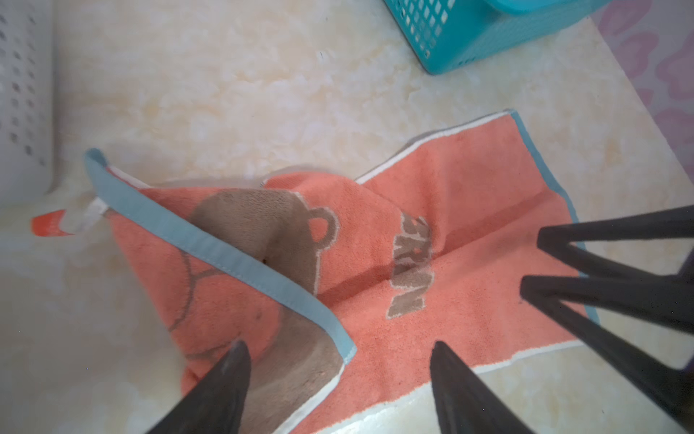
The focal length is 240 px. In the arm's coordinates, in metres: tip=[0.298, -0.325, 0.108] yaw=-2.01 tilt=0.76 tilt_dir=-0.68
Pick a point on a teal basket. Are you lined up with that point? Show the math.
Teal basket: at (456, 32)
Spot straight below the gripper: (312, 328)
Gap right in the image ≈ 0.122 m
Gap up in the image ≈ 0.233 m
Image right, in the arm's axes = (cos(yaw), sin(yaw)) = (cos(-2.01), sin(-2.01)) = (-0.425, -0.905)
Image up, in the arm's axes = (-sin(yaw), cos(yaw)) = (0.905, -0.425)
Move = gap right × image right + gap up × image up = 0.122 × (-0.425, -0.905) + 0.233 × (0.905, -0.425) = (0.159, -0.209) m
Target = tip + move = (0.298, -0.325) + (0.159, -0.209) = (0.457, -0.534) m
Distance to move = √(0.159² + (-0.209)²) = 0.263 m
Lined up (within 0.02 m)? 0.263 ≥ 0.02, so no
